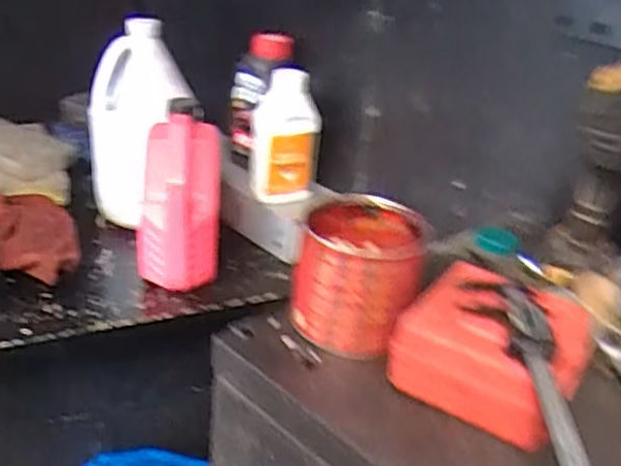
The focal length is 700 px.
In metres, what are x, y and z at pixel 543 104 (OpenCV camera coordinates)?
(0.268, -0.148, 0.806)

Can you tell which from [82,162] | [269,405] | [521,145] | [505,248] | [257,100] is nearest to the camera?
[269,405]

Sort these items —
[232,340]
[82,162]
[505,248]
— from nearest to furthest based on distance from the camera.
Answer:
1. [232,340]
2. [505,248]
3. [82,162]

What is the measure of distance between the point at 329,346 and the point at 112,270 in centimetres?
48.2

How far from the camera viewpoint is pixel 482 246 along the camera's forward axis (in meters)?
0.754

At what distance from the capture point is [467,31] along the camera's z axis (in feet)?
3.042

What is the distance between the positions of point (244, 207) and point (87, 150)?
359mm

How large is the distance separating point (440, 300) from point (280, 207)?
547mm

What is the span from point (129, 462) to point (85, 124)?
0.538 m

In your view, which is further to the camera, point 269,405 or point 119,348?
point 119,348

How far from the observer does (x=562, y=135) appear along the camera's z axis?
2.688 feet

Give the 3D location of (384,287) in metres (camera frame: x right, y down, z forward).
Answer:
(0.055, 0.040, 0.515)

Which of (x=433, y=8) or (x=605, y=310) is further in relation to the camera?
(x=433, y=8)

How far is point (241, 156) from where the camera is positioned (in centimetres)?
113.2

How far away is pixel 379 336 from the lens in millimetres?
534

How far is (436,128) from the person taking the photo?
39.93 inches

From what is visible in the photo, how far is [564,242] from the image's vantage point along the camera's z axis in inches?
27.86

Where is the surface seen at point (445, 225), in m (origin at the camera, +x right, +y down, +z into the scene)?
(0.187, -0.011, 0.972)

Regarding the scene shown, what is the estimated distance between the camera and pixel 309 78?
93.6 cm

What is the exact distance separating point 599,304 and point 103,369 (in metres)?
0.585

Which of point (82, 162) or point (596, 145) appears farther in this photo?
point (82, 162)

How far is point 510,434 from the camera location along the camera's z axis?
45.8cm

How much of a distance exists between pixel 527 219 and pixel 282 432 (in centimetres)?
53.0
